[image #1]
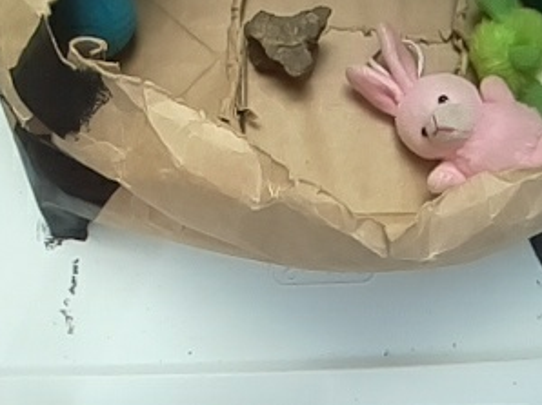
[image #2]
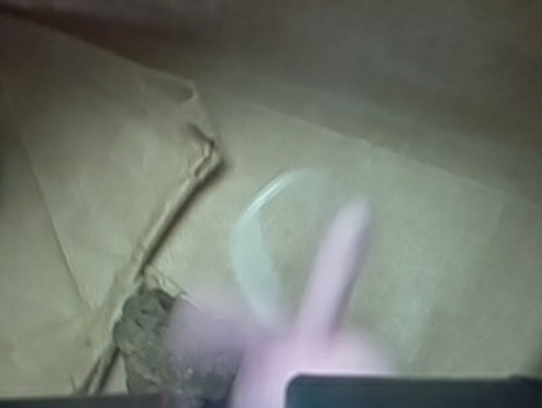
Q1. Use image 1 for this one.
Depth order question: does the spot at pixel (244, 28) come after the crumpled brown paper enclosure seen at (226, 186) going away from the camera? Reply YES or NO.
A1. YES.

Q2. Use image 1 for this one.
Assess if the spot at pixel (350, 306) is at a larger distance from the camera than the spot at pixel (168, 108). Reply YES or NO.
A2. YES.

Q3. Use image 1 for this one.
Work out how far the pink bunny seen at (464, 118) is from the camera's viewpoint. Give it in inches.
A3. From where the picture was taken, the pink bunny seen at (464, 118) is about 10 inches away.

